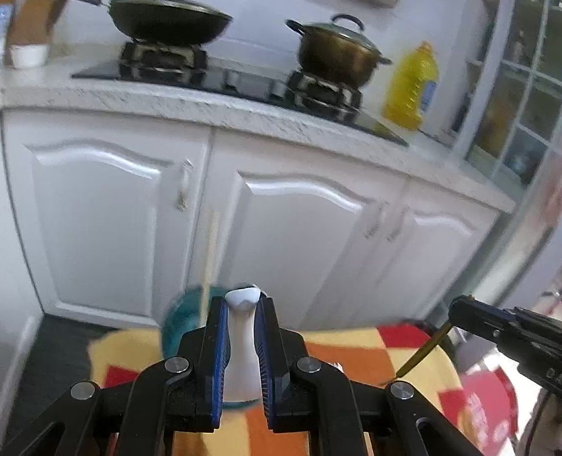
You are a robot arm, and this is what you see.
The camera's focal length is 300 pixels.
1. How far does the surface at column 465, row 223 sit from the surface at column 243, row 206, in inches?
26.0 inches
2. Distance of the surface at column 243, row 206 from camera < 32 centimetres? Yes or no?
No
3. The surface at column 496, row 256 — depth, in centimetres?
85.2 centimetres
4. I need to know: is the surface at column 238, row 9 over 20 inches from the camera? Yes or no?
Yes
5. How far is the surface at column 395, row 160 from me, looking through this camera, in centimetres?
60.0 centimetres
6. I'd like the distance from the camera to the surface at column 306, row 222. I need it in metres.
0.684 metres
